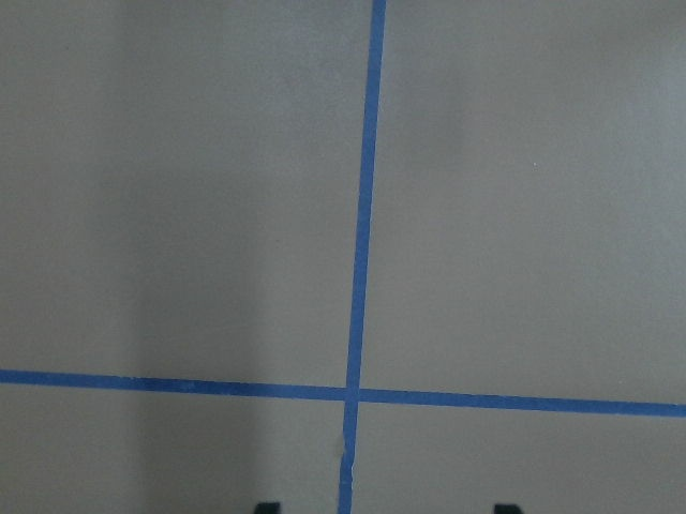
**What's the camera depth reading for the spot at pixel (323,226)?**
approximately 36.7 cm

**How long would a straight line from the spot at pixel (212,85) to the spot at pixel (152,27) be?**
approximately 6.1 cm

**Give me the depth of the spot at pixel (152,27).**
approximately 36.3 cm

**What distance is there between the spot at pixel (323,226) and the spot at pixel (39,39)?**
approximately 24.8 cm

